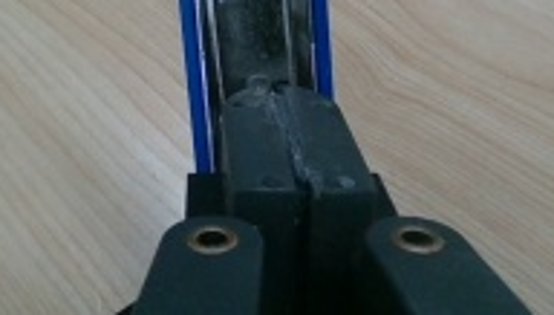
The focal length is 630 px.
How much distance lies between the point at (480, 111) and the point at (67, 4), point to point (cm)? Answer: Close to 17.3cm.
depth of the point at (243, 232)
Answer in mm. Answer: It's roughly 73mm from the lens.
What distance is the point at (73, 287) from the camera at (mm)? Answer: Roughly 183mm from the viewpoint.
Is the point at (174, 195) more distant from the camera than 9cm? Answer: yep
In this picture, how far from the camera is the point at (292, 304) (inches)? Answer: 3.3in.
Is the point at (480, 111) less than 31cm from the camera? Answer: yep
